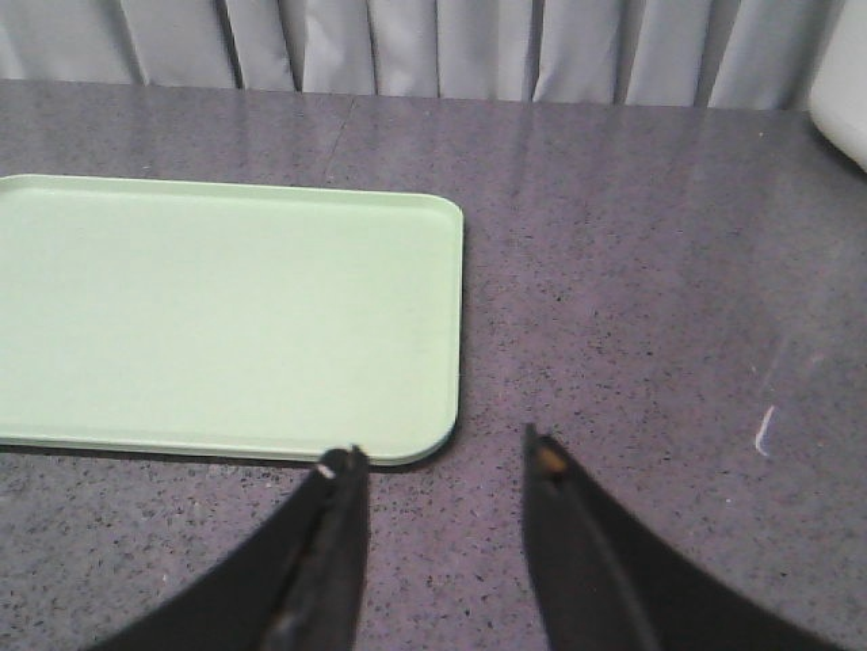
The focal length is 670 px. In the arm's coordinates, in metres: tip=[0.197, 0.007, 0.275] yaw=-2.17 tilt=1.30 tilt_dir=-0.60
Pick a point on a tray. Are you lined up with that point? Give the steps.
Tray: at (221, 319)
Where the gripper would land if it went straight down: below the picture
Offset right in the picture ≈ -0.135 m
Offset up in the picture ≈ 0.254 m
Picture right, in the arm's axes = (cos(yaw), sin(yaw)) = (cos(-2.17), sin(-2.17)) = (-0.564, -0.826)
Picture up, in the arm's axes = (-sin(yaw), cos(yaw)) = (0.826, -0.564)
Move = offset right × picture right + offset up × picture up = -0.135 × (-0.564, -0.826) + 0.254 × (0.826, -0.564) = (0.286, -0.032) m
Goal = tip + move = (0.197, 0.007) + (0.286, -0.032) = (0.483, -0.025) m
Length of the move = √(0.286² + (-0.032)²) = 0.288 m
Lined up (within 0.02 m)? 0.288 ≥ 0.02, so no
